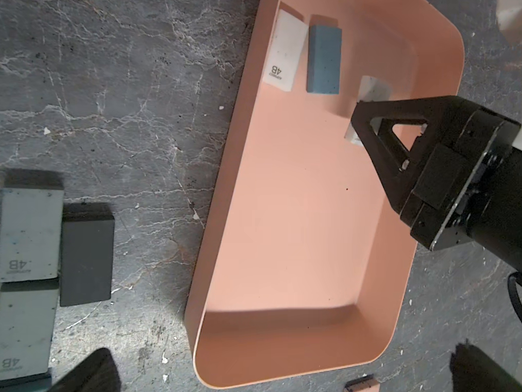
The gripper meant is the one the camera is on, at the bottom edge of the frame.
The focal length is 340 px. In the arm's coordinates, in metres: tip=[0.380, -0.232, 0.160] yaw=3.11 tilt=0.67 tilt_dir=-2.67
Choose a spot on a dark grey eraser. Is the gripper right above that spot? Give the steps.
Dark grey eraser: pixel (88, 233)
Going straight down, the gripper lands at: (154, 231)
Error right in the image ~ -0.035 m
Error up in the image ~ 0.008 m
Image right, in the arm's axes = (cos(yaw), sin(yaw)) = (cos(3.11), sin(3.11)) = (-1.000, 0.032)
Image up, in the arm's axes = (-sin(yaw), cos(yaw)) = (-0.032, -1.000)
Move = error right * image right + error up * image up = -0.035 * (-1.000, 0.032) + 0.008 * (-0.032, -1.000) = (0.035, -0.009) m
New position = tip + move = (0.380, -0.232) + (0.035, -0.009) = (0.415, -0.241) m
Distance to move = sqrt(0.035**2 + (-0.009)**2) = 0.036 m
Lined up (within 0.02 m)? 0.036 >= 0.02, so no
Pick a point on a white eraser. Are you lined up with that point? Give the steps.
White eraser: pixel (289, 39)
Going straight down, the gripper lands at: (154, 231)
Error right in the image ~ 0.089 m
Error up in the image ~ 0.112 m
Image right, in the arm's axes = (cos(yaw), sin(yaw)) = (cos(3.11), sin(3.11)) = (-1.000, 0.032)
Image up, in the arm's axes = (-sin(yaw), cos(yaw)) = (-0.032, -1.000)
Move = error right * image right + error up * image up = 0.089 * (-1.000, 0.032) + 0.112 * (-0.032, -1.000) = (-0.093, -0.109) m
New position = tip + move = (0.380, -0.232) + (-0.093, -0.109) = (0.287, -0.341) m
Distance to move = sqrt((-0.093)**2 + (-0.109)**2) = 0.143 m
Lined up (within 0.02 m)? 0.143 >= 0.02, so no
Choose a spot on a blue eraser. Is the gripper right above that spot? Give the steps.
Blue eraser: pixel (323, 35)
Going straight down, the gripper lands at: (154, 231)
Error right in the image ~ 0.116 m
Error up in the image ~ 0.117 m
Image right, in the arm's axes = (cos(yaw), sin(yaw)) = (cos(3.11), sin(3.11)) = (-1.000, 0.032)
Image up, in the arm's axes = (-sin(yaw), cos(yaw)) = (-0.032, -1.000)
Move = error right * image right + error up * image up = 0.116 * (-1.000, 0.032) + 0.117 * (-0.032, -1.000) = (-0.120, -0.113) m
New position = tip + move = (0.380, -0.232) + (-0.120, -0.113) = (0.260, -0.345) m
Distance to move = sqrt((-0.120)**2 + (-0.113)**2) = 0.165 m
Lined up (within 0.02 m)? 0.165 >= 0.02, so no
